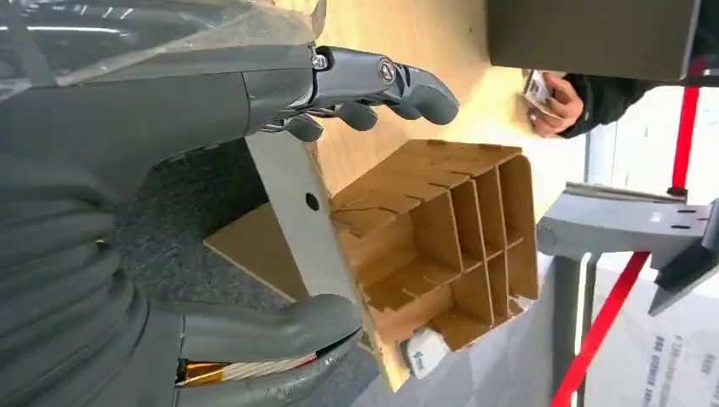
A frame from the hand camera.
Question: Camera-wise, the point at (502,224) or the point at (314,281), which is closer?
Answer: point at (502,224)

Question: Find the distance between the point at (423,231) and the camera. Give it in cm. Leave out the unit.
Answer: 36.3

Question: Would the point at (506,312) be more than 20 centimeters from the camera in this shot?
Answer: yes

Question: Less than 20 centimeters from the camera: is that where the point at (517,289) is?
Answer: no

